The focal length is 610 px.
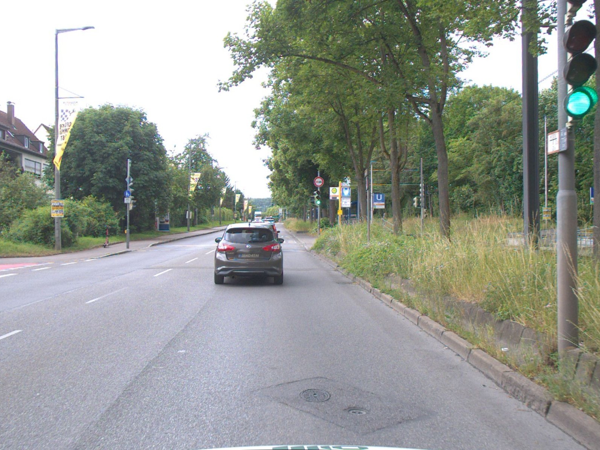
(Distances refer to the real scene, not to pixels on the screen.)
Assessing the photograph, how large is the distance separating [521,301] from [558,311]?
2.81ft

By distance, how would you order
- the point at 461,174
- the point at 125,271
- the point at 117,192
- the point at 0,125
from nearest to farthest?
the point at 125,271, the point at 117,192, the point at 0,125, the point at 461,174

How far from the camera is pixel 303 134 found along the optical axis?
3046 centimetres

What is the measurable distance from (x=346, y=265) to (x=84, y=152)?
31.6m

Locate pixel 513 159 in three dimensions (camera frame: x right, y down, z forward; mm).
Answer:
(17213, -5027, 49063)

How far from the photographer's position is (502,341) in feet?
21.9

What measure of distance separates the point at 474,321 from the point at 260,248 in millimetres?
7938

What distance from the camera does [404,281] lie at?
42.6ft

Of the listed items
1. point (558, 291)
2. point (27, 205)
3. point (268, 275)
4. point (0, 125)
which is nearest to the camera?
point (558, 291)

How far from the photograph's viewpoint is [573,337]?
220 inches

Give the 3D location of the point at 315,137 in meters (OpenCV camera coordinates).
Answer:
(0.79, -4.21, 30.42)

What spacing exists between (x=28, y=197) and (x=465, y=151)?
45330 mm

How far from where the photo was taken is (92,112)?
157ft

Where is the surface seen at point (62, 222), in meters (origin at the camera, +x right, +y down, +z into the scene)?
(-12.63, -0.13, 32.03)

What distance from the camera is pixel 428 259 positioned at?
11.2 m

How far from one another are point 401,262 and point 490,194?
4657cm

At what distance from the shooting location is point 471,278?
29.2ft

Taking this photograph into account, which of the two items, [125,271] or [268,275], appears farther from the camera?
[125,271]

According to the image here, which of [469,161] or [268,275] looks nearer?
[268,275]

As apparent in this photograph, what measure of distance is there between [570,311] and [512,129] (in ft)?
162

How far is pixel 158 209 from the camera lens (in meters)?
57.1

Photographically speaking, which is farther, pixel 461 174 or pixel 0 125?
pixel 461 174

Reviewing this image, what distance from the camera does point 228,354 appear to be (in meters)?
7.13
